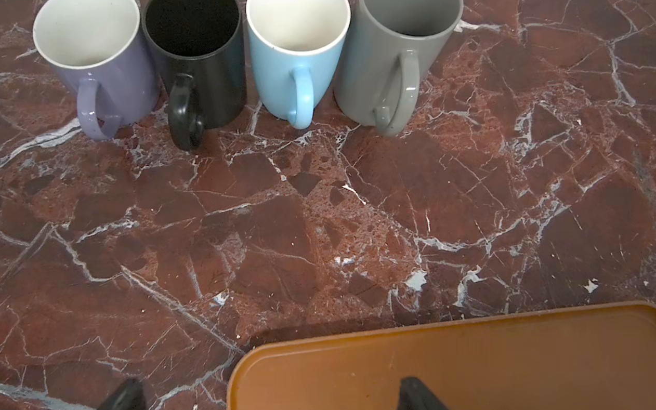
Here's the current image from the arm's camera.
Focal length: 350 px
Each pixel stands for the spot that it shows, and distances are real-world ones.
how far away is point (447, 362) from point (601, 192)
23.1 centimetres
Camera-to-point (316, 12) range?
30.6 centimetres
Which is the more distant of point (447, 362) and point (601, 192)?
point (601, 192)
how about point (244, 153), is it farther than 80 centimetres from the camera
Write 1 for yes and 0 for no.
0
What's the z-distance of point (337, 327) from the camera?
30.2 centimetres
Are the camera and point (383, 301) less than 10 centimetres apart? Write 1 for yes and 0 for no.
0
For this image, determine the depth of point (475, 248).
34.9 centimetres
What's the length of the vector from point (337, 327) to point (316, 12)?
25.5 centimetres
